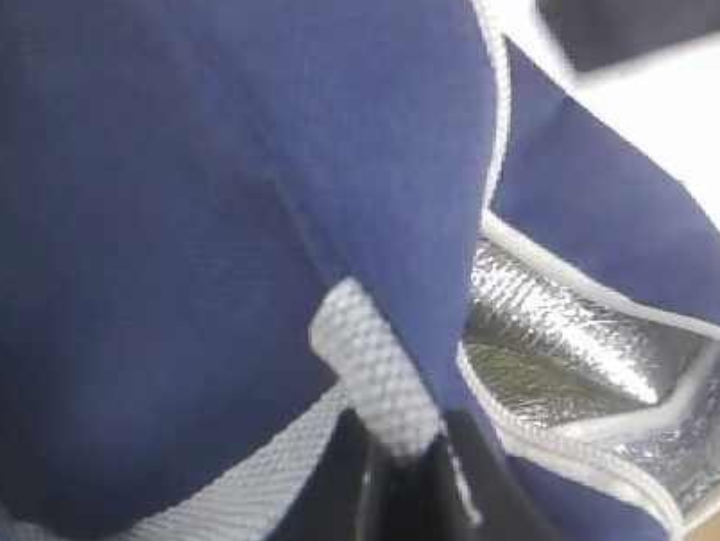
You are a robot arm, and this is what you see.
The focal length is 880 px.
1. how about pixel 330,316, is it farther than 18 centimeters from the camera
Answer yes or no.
No
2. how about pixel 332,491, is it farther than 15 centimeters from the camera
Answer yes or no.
No
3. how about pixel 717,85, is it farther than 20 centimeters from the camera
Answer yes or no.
Yes
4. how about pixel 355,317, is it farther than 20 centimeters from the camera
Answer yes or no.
No
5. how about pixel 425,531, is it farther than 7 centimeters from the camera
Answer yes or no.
Yes
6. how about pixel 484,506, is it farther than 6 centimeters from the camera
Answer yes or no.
Yes
